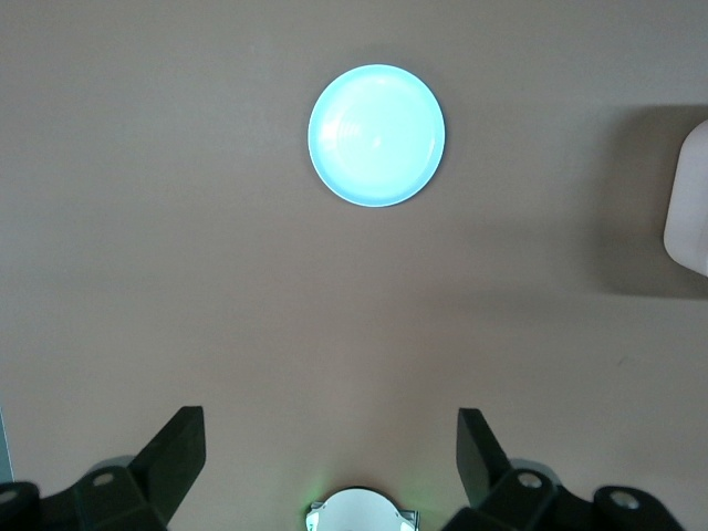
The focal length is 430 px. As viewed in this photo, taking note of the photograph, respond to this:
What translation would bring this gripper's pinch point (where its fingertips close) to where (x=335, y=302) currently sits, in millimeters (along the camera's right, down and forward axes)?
(-23, -13, 494)

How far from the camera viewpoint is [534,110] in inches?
22.39

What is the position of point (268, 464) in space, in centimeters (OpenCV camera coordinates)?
(-15.5, 33.6, 73.9)

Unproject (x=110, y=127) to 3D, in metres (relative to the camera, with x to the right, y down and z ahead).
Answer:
(-0.365, -0.210, 0.627)

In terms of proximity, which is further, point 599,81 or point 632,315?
point 632,315

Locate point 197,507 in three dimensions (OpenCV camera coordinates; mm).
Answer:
(-292, 432, 776)

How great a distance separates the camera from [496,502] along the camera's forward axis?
96mm

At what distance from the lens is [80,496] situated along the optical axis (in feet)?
0.325

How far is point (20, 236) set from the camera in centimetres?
68.1

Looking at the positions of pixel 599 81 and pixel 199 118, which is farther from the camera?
pixel 199 118

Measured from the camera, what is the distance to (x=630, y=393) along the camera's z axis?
64.8 centimetres

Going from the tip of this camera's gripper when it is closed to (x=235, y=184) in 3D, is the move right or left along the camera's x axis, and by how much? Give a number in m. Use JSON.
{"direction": "left", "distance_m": 0.170}

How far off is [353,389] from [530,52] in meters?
0.547

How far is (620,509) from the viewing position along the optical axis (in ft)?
0.303

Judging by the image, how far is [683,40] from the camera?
534mm

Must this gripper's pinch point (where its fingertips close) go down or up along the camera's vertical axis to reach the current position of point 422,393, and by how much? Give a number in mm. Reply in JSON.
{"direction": "down", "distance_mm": 133}

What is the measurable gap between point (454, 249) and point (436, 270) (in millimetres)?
40

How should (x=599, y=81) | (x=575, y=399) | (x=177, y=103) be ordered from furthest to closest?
(x=575, y=399) → (x=177, y=103) → (x=599, y=81)

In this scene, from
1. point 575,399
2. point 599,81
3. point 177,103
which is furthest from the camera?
point 575,399

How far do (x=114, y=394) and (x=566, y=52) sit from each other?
87.1 cm

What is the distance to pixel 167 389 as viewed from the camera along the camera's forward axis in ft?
2.372

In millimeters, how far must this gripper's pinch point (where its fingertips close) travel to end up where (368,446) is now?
596

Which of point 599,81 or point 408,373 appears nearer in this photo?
point 599,81

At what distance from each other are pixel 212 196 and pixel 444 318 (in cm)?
39.1

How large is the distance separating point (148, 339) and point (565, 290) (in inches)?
25.90

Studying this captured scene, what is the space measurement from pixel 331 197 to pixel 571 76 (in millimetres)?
356

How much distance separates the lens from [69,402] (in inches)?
29.43
